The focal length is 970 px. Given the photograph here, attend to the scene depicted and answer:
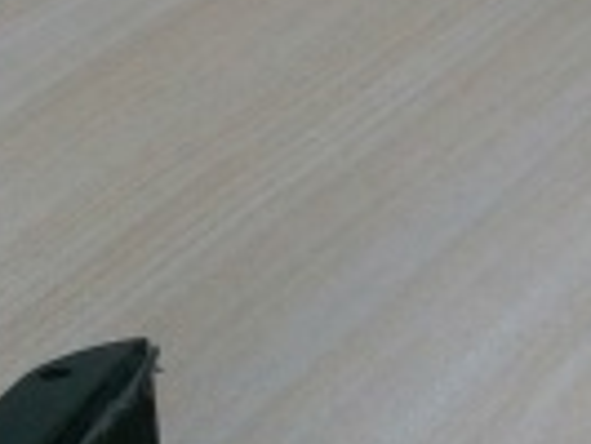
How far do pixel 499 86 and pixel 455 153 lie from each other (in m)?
0.020

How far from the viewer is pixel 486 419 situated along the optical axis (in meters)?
0.141

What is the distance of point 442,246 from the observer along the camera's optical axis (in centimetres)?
16.1

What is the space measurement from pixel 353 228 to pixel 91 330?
0.150 feet

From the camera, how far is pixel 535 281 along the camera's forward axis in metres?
0.155

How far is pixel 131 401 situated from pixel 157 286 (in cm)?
7.1

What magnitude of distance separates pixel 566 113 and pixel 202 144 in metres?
0.068

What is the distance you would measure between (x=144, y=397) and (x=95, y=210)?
0.083m

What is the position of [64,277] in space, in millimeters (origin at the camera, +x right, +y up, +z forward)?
(-37, -10, 165)

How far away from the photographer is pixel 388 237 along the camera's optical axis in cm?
16.4

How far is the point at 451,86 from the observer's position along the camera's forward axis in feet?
0.609

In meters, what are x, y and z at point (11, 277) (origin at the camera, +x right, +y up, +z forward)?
(-0.046, -0.010, 0.166)

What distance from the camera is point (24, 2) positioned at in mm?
211

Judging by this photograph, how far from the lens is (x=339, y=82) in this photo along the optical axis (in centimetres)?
18.9

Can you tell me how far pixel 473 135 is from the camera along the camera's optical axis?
0.580 ft

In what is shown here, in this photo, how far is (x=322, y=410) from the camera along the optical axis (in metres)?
0.145

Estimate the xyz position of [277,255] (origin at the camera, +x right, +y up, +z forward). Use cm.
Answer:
(-0.2, -0.6, 16.4)
